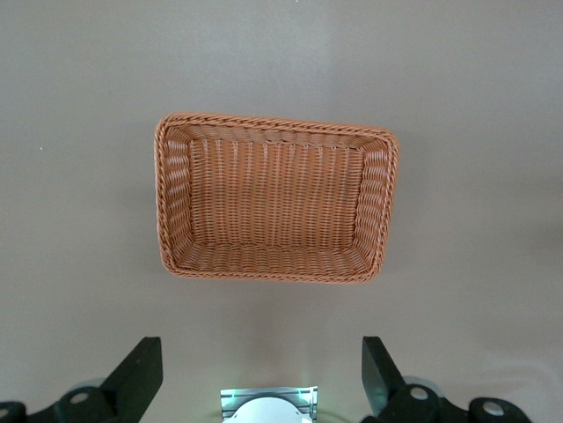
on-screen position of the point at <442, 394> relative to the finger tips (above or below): below
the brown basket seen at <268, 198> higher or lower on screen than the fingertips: higher
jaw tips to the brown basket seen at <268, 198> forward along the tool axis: 39.7 centimeters
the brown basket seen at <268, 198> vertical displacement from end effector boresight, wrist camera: 5.5 centimeters up
